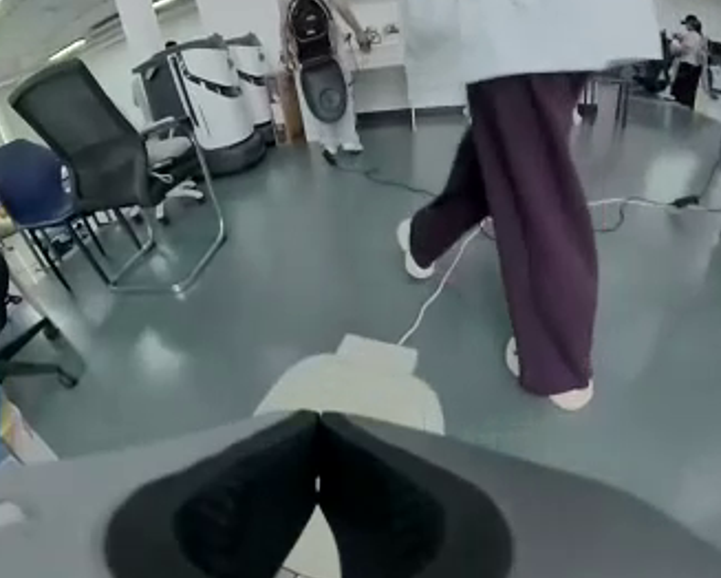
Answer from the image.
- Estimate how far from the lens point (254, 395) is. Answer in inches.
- Looks like 35.4 in.
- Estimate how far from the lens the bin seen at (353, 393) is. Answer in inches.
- Looks like 17.1 in.
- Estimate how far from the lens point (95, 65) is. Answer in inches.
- Looks like 184.5 in.
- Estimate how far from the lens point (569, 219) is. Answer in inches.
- Looks like 21.4 in.
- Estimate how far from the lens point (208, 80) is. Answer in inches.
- Looks like 78.2 in.
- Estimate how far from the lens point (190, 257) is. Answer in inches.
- Looks like 59.7 in.
